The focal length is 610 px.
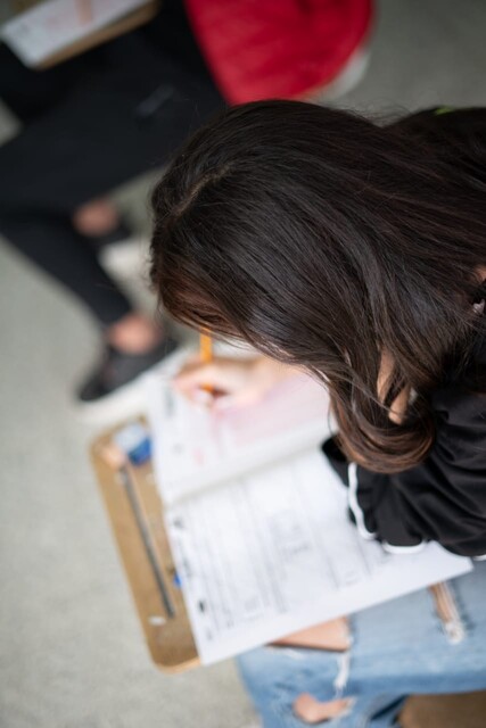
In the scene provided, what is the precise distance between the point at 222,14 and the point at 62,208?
1.54ft

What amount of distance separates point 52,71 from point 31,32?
183mm

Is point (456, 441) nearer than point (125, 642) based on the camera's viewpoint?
Yes

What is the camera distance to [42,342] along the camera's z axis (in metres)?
1.49

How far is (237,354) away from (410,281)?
420mm

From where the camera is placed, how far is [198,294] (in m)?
0.52

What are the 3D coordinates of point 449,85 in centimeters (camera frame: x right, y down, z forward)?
(53, -71, 156)

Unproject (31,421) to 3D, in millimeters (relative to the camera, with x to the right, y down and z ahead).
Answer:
(-491, 133, 1407)

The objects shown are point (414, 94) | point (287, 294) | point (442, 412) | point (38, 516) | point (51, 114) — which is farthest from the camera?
point (414, 94)

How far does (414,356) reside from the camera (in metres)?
0.53

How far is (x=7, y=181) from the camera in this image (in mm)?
1077

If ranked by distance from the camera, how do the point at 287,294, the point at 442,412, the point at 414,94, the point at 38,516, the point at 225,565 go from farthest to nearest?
1. the point at 414,94
2. the point at 38,516
3. the point at 225,565
4. the point at 442,412
5. the point at 287,294

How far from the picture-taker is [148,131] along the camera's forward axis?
1.03 meters

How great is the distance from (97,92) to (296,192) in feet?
2.33

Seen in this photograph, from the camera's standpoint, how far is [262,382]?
0.82 m

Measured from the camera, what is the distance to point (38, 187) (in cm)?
109

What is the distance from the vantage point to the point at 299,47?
2.77ft

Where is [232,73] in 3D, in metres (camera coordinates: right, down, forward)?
(-0.01, -0.42, 0.88)

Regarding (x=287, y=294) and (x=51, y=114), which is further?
(x=51, y=114)

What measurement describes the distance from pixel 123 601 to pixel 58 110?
0.92m

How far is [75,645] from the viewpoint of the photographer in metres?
1.18

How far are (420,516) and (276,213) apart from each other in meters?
0.35
